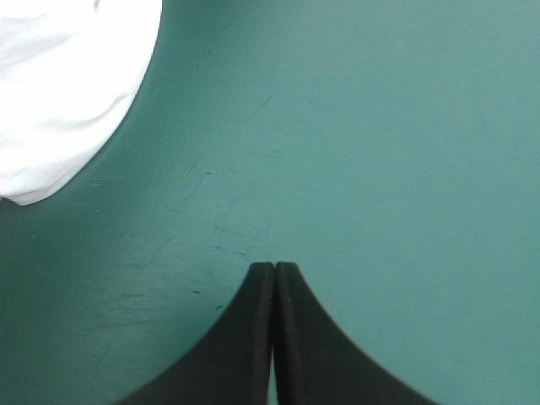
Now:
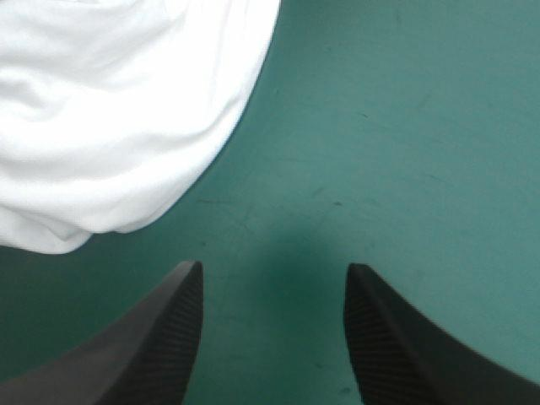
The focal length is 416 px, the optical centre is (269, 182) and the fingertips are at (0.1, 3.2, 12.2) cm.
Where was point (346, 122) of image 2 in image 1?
[212, 114]
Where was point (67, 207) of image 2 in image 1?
out of view
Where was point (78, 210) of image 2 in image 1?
out of view
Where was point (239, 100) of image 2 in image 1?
[127, 96]
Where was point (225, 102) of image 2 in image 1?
[116, 96]
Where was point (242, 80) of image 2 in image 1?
[131, 81]
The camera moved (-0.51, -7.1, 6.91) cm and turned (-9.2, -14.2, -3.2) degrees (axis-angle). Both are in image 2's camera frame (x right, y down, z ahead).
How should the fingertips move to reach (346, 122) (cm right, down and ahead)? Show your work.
Same point in image 1: (212, 114)
Lens distortion: small
With the camera's turn undone = (212, 114) rotated by (9.2, 14.2, 3.2) degrees = (322, 43)
Disparity in y = 43 - 122 = -79 px
Pixels from centre = 43 - 182 = -139 px
Depth = (focal length × move down - pixels from centre × move ahead) / disparity = (416 × (-7.1) - (-139) × 6.91) / (-79) = (-2953.6 - (-960.49)) / (-79) = -1993.11 / (-79) = 25.2 cm
Right of the camera = (x - centre x) × depth / focal length = (346 - 269) × 25.2 / 416 = 4.7 cm
Down from the camera = (y - centre y) × depth / focal length = (122 - 182) × 25.2 / 416 = -3.6 cm
From the fingertips = (right, down, depth) - fingertips = (4.7, -3.6, 25.2) - (0.1, 3.2, 12.2) = (4.6, -6.8, 13.0) cm
Between the fingers? no
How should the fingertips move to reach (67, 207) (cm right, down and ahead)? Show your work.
Same point in image 1: out of view, so can't triangulate
Depth by eye ≈ 23.2 cm
Right of the camera = (x - centre x) × depth / focal length = (67 - 269) × 23.2 / 416 = -11.3 cm
Down from the camera = (y - centre y) × depth / focal length = (207 - 182) × 23.2 / 416 = 1.4 cm
From the fingertips = (right, down, depth) - fingertips = (-11.3, 1.4, 23.2) - (0.1, 3.2, 12.2) = (-11.4, -1.8, 11.0) cm
Between the fingers? no
